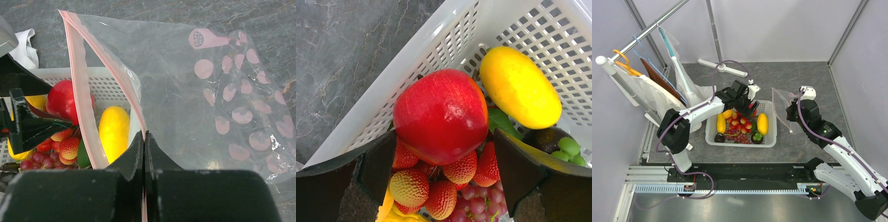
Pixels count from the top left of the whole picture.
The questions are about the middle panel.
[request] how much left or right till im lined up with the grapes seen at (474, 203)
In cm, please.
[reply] 3.5 cm right.
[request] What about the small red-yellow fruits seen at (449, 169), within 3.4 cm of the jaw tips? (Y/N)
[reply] N.
